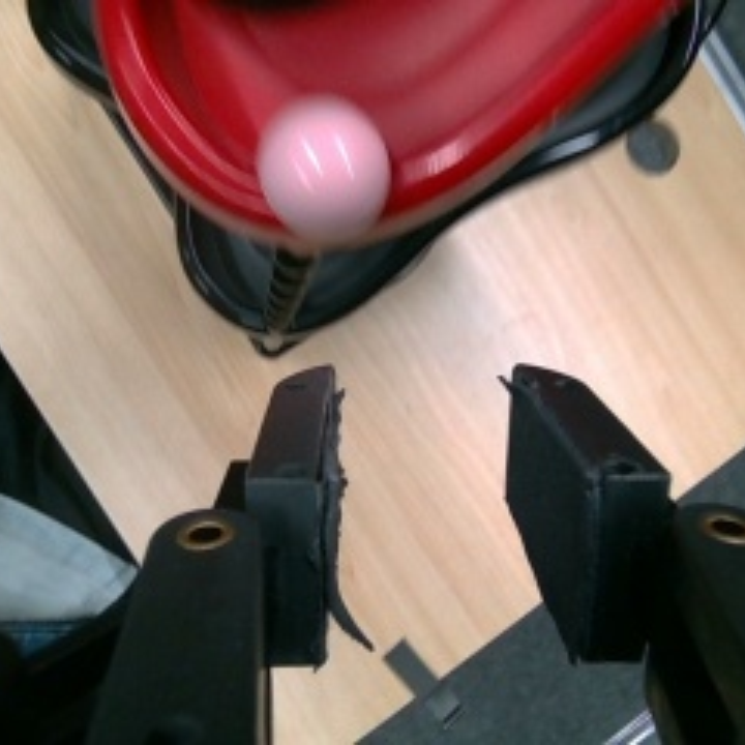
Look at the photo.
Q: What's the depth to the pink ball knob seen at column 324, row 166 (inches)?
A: approx. 6.1 in
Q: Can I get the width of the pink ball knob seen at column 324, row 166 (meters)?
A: approx. 0.033 m
